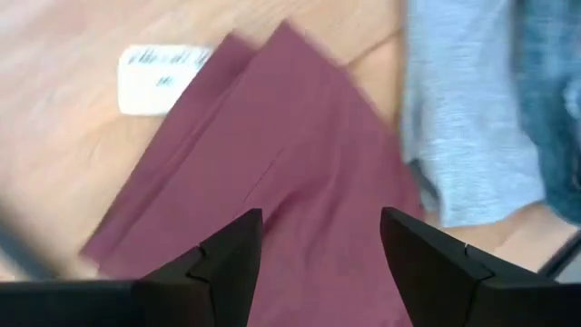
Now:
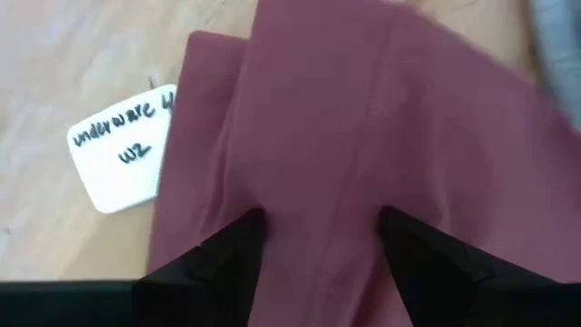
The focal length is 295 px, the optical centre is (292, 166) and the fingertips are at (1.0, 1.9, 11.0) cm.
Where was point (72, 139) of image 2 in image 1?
[126, 57]
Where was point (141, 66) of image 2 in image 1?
[191, 31]
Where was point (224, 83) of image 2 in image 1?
[236, 64]
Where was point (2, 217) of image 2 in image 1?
[49, 86]
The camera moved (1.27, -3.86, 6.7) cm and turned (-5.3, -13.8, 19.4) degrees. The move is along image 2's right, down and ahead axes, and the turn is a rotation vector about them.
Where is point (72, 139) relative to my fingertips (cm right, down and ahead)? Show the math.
Same point in image 1: (126, 57)
Lens distortion: small
With the camera's turn undone = (126, 57) rotated by (5.3, 13.8, -19.4) degrees = (178, 85)
Disparity in x = 178 - 72 = 106 px
Pixels from centre = 178 - 292 = -114 px
Depth = (focal length × move right - pixels from centre × move ahead) / disparity = (295 × 1.27 - (-114) × 6.7) / 106 = (374.65 - (-763.8)) / 106 = 1138.45 / 106 = 10.7 cm
Right of the camera = (x - centre x) × depth / focal length = (72 - 292) × 10.7 / 295 = -8.0 cm
Down from the camera = (y - centre y) × depth / focal length = (139 - 166) × 10.7 / 295 = -1.0 cm
Offset = (right, down, depth) - fingertips = (-8.0, -1.0, 10.7) - (1.0, 1.9, 11.0) = (-9.0, -2.9, -0.3) cm
Between the fingers? no
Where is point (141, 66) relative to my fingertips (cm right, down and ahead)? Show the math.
Same point in image 1: (191, 31)
Lens distortion: small
With the camera's turn undone = (191, 31) rotated by (5.3, 13.8, -19.4) degrees = (220, 37)
Disparity in x = 220 - 141 = 79 px
Pixels from centre = 220 - 292 = -72 px
Depth = (focal length × move right - pixels from centre × move ahead) / disparity = (295 × 1.27 - (-72) × 6.7) / 79 = (374.65 - (-482.4)) / 79 = 857.05 / 79 = 10.8 cm
Right of the camera = (x - centre x) × depth / focal length = (141 - 292) × 10.8 / 295 = -5.5 cm
Down from the camera = (y - centre y) × depth / focal length = (66 - 166) × 10.8 / 295 = -3.7 cm
Offset = (right, down, depth) - fingertips = (-5.5, -3.7, 10.8) - (1.0, 1.9, 11.0) = (-6.5, -5.6, -0.2) cm
Between the fingers? no
